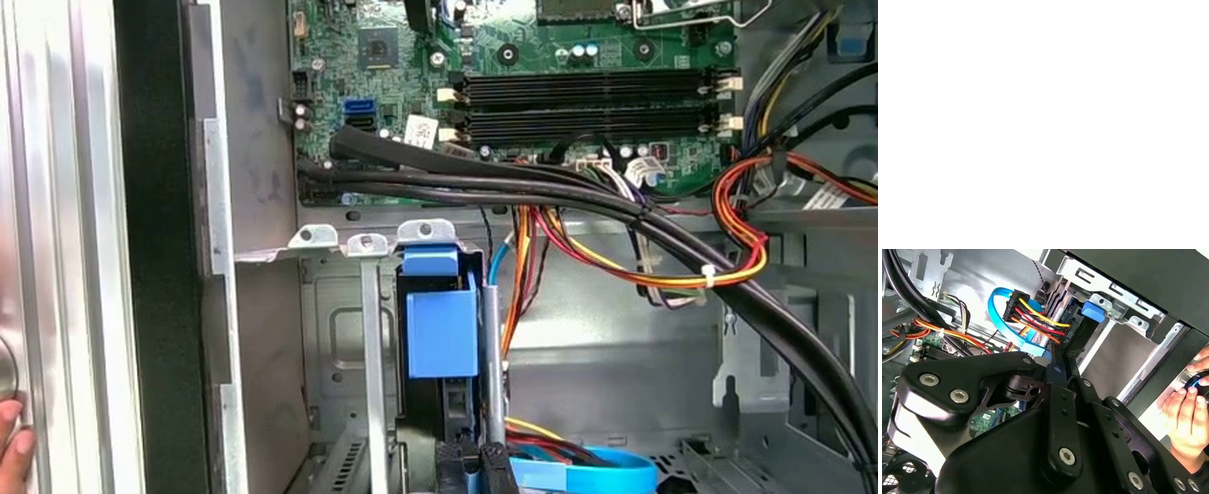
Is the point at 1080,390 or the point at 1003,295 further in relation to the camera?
the point at 1003,295

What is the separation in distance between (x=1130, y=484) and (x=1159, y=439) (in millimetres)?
466

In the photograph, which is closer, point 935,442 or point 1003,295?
point 935,442

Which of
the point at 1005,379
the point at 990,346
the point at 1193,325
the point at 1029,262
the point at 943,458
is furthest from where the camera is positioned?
the point at 990,346

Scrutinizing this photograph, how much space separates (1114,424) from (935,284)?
23.6 centimetres

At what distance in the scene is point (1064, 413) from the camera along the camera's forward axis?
8.5 cm

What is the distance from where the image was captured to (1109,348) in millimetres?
270

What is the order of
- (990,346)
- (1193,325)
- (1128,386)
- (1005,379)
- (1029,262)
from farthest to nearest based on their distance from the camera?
(990,346) > (1029,262) > (1128,386) > (1193,325) > (1005,379)

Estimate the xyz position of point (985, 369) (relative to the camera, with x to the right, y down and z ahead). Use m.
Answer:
(-0.026, 0.000, 0.088)

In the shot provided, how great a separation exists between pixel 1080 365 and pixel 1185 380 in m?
0.30

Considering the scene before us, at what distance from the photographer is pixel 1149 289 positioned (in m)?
0.13

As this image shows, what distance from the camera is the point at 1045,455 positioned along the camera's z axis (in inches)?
2.52

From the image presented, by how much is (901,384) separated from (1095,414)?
0.08 meters

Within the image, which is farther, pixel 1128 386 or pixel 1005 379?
pixel 1128 386

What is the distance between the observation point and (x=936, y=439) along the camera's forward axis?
0.211 feet

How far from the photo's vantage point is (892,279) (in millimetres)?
158

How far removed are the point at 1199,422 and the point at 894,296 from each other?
0.46 meters

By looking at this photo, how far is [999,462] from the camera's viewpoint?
60mm

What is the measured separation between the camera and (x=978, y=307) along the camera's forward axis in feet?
0.97

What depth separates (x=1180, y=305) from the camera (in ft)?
0.44

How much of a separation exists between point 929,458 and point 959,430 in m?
0.01

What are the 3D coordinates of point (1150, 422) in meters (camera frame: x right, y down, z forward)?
(0.225, 0.111, 0.425)

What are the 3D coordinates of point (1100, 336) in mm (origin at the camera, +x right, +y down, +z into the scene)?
(44, -27, 162)
